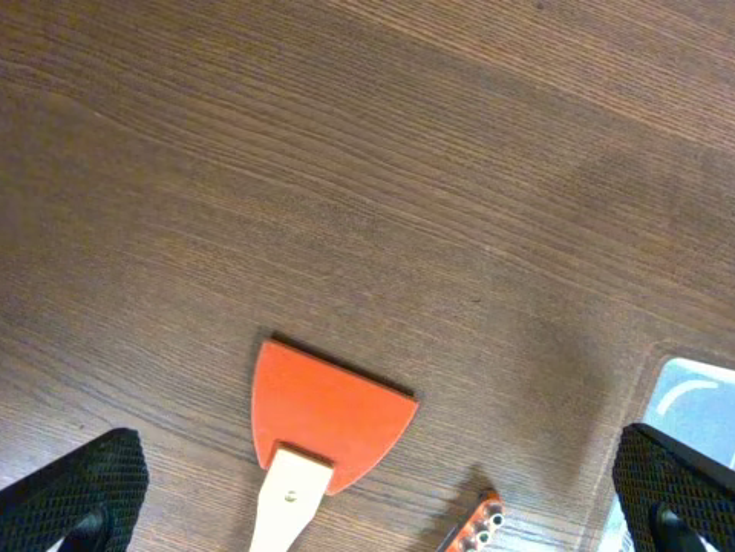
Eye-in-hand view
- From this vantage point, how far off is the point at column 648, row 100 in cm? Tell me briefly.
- Close to 28.5 cm.
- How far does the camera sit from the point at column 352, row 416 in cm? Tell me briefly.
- Approximately 29.3 cm.
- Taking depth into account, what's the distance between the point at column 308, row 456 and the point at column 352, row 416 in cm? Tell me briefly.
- Roughly 3.5 cm.
